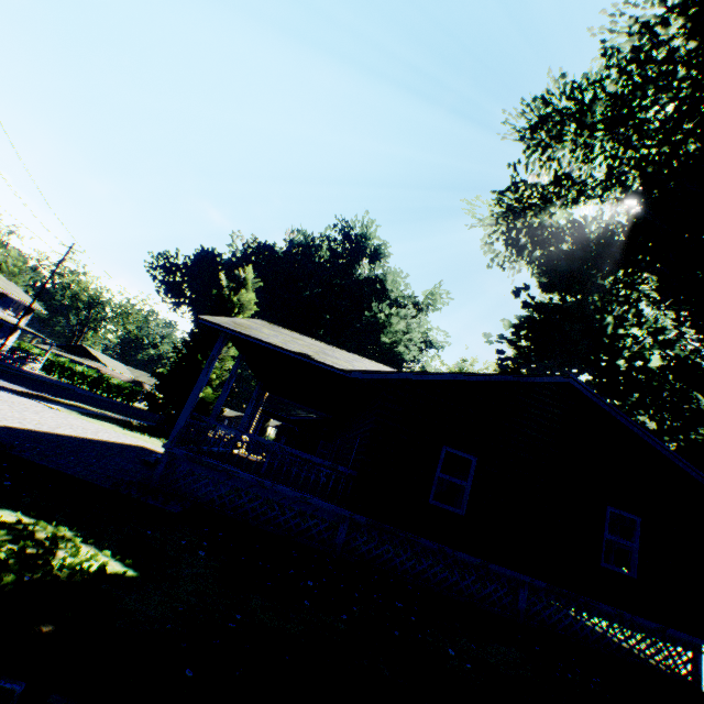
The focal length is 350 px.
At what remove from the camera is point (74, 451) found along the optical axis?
982 centimetres

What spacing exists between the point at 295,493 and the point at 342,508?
1339 mm

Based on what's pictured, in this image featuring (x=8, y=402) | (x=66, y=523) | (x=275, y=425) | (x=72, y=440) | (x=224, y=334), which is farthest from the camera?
(x=275, y=425)

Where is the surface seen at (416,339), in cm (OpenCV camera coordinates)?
(854, -168, 4669)

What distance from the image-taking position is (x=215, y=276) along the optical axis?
4762cm

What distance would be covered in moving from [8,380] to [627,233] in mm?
35241

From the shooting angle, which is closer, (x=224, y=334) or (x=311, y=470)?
(x=224, y=334)

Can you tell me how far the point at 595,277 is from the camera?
15805 millimetres

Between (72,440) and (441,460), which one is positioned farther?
(72,440)

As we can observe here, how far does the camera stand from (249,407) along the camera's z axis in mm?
16969

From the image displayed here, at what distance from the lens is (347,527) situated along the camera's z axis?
30.0 feet

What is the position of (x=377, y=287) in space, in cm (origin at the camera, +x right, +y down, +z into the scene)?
(409, -1017, 5566)

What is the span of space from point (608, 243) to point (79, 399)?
36.2m

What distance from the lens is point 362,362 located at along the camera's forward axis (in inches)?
539

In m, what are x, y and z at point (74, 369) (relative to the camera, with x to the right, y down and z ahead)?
(-42.26, 2.59, 53.56)

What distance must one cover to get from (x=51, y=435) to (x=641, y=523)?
58.2ft

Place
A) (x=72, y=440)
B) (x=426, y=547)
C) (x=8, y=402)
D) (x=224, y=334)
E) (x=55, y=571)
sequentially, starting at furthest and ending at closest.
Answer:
(x=8, y=402), (x=72, y=440), (x=224, y=334), (x=426, y=547), (x=55, y=571)

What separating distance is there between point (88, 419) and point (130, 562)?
667 inches

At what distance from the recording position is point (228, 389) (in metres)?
12.2

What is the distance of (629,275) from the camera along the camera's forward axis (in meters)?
12.1

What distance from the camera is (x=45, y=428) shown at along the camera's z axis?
11.6m

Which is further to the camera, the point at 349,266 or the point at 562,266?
the point at 349,266

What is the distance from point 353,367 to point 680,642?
1139 centimetres
